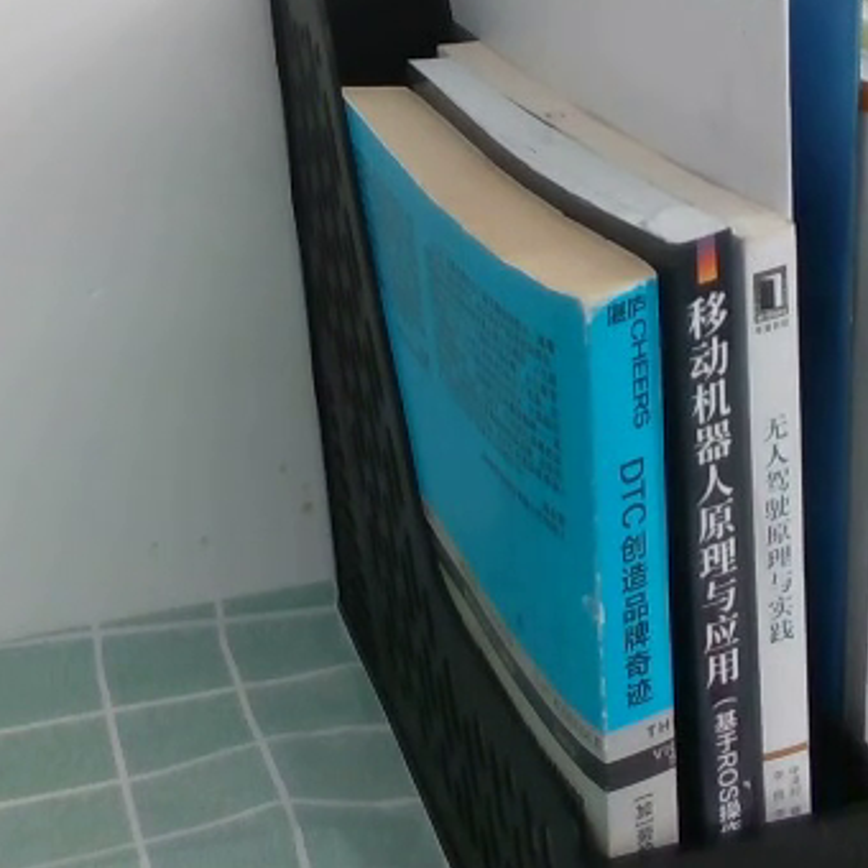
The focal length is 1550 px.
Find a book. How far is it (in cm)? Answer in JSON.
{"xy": [522, 315], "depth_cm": 34.7}
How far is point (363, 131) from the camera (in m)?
0.457
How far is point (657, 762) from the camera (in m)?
0.390
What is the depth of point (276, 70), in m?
0.586
